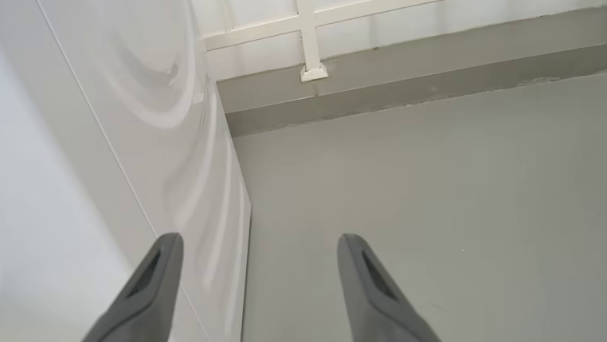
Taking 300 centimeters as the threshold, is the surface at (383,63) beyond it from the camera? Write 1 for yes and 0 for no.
0
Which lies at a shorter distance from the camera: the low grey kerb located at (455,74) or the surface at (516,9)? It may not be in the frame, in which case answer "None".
the low grey kerb located at (455,74)
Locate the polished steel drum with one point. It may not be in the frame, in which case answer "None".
None
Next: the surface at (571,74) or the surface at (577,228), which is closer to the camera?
the surface at (577,228)
